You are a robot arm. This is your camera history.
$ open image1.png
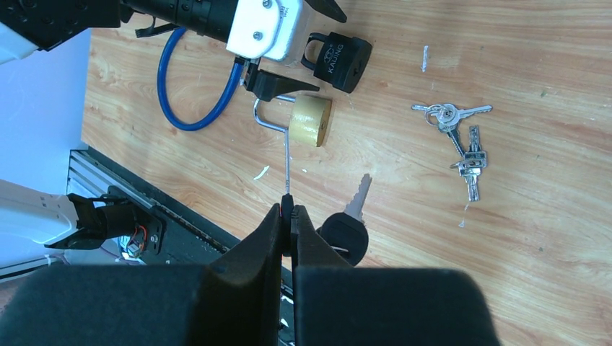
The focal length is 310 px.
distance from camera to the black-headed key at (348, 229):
0.18 m
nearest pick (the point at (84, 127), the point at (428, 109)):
the point at (428, 109)
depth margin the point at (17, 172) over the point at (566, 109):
0.44 m
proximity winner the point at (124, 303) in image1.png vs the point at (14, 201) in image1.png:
the point at (124, 303) in image1.png
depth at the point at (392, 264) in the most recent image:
0.34 m
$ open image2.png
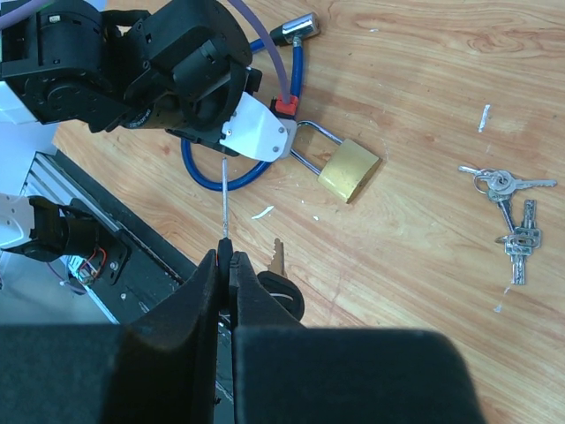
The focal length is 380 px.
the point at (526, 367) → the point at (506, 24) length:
0.30 m
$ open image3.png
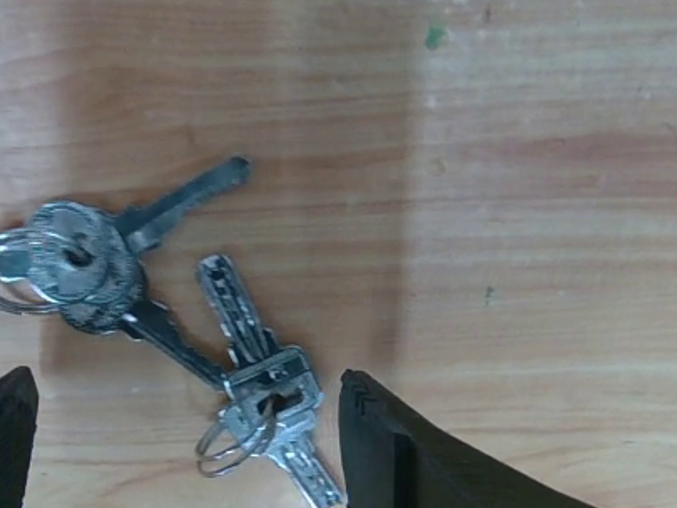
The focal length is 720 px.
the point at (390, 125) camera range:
0.14 m
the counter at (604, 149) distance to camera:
0.15 m
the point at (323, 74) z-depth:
0.13 m
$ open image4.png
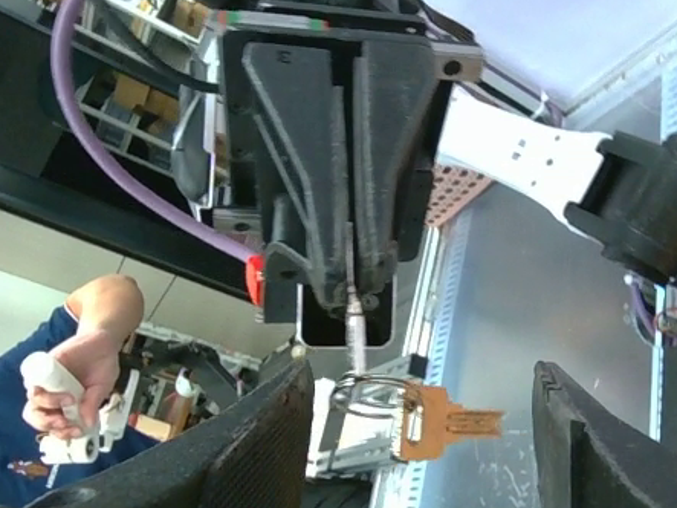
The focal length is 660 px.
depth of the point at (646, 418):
0.47 m
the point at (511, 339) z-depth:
0.69 m
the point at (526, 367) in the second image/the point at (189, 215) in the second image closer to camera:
the point at (526, 367) in the second image
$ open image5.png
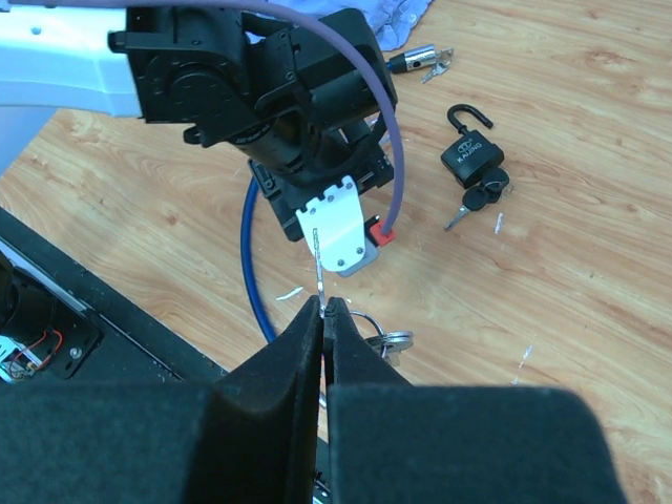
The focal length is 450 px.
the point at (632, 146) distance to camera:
0.49 m
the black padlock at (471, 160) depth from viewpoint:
0.50 m
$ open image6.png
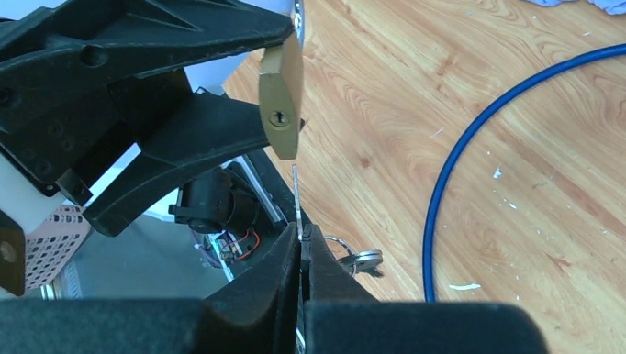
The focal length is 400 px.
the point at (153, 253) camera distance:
0.73 m
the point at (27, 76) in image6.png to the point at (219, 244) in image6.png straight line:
0.53 m
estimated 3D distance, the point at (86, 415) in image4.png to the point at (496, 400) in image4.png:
0.57 m
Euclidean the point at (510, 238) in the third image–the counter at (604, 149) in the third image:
0.02 m
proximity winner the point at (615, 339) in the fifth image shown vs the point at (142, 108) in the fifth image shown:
the point at (142, 108) in the fifth image shown
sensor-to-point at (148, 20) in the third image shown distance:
0.12 m
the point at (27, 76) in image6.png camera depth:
0.14 m
